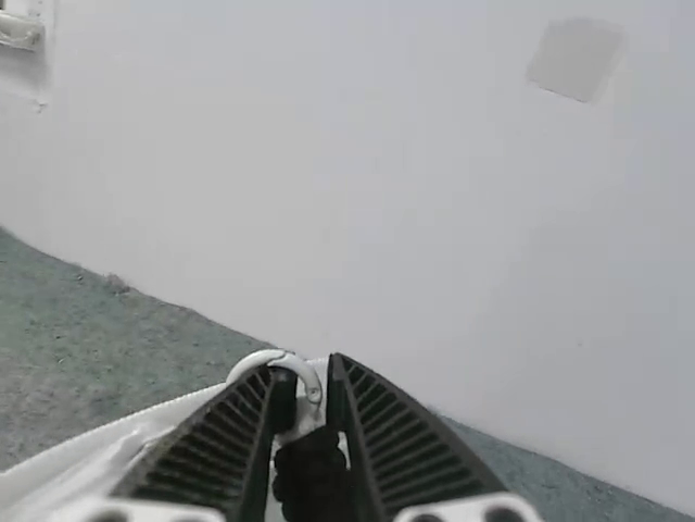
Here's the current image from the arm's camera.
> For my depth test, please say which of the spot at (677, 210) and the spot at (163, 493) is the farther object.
the spot at (677, 210)
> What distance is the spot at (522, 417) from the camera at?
0.483 meters
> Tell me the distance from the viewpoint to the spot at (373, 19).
0.421 meters
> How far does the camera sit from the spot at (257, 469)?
0.094 meters
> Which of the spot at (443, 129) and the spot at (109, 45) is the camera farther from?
the spot at (109, 45)
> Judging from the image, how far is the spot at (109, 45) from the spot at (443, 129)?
0.363 meters
